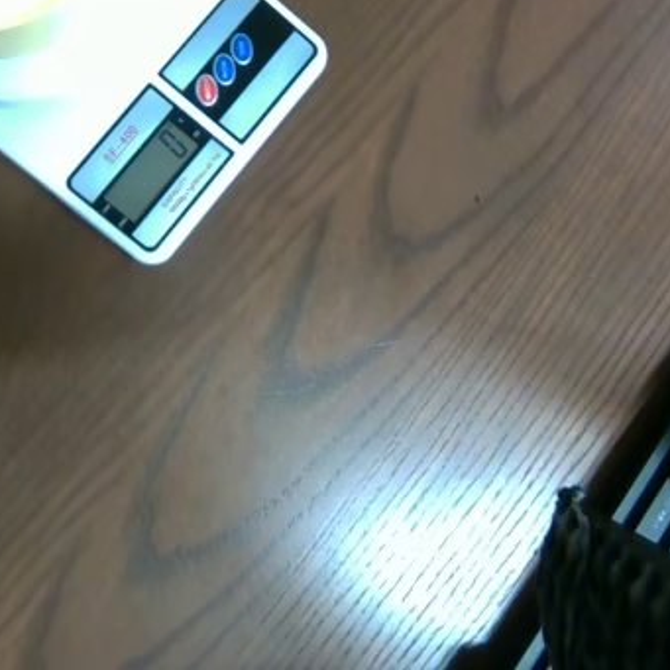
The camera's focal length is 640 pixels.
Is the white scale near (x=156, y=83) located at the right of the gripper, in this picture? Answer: no
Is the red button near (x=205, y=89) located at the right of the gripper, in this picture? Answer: no
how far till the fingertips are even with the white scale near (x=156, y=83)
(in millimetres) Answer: 271 millimetres
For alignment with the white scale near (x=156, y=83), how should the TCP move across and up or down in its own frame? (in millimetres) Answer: left 44 millimetres / up 36 millimetres
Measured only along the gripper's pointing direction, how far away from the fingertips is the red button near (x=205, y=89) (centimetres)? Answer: 27.3 centimetres
